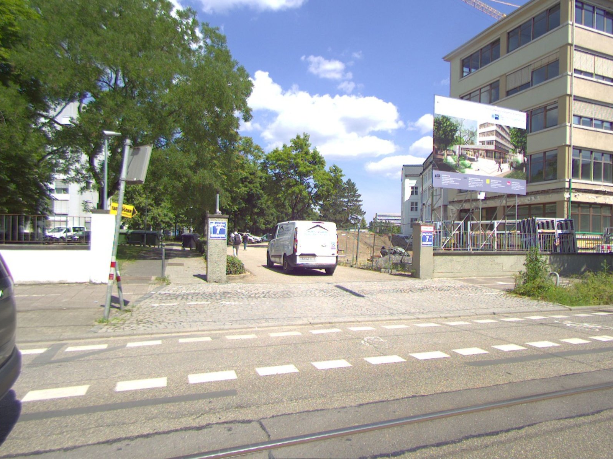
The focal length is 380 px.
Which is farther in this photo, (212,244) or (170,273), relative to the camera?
(170,273)

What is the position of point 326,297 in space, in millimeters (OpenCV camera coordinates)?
(529, 1674, 9691)

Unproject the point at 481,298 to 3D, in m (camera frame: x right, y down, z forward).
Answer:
(4.58, 1.75, 9.79)

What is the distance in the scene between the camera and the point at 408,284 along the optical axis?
11824mm

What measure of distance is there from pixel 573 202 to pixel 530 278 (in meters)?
24.4

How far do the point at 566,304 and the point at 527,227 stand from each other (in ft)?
30.7

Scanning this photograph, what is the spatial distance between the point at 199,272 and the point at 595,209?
41.9 metres

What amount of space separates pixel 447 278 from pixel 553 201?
22.6 m

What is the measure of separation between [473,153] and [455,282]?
610 cm

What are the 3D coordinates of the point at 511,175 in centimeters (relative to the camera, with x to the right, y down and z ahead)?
(887, -223, 1624)

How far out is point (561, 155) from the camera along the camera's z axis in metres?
29.5

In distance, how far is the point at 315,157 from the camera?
41188mm

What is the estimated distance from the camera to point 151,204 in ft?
163

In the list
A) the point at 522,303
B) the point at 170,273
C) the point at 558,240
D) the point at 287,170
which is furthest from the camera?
the point at 287,170

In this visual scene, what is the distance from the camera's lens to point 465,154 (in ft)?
50.2

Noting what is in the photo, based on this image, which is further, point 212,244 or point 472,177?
point 472,177

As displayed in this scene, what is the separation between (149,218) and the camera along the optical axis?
48910 mm

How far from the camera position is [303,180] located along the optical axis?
44.9 m

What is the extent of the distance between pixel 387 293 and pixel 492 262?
717 cm

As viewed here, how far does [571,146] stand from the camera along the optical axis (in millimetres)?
30332

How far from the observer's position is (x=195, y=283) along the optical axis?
10315 millimetres

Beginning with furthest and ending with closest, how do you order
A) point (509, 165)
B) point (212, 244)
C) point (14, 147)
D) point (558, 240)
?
point (558, 240), point (509, 165), point (14, 147), point (212, 244)

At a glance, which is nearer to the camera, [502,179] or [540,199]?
[502,179]
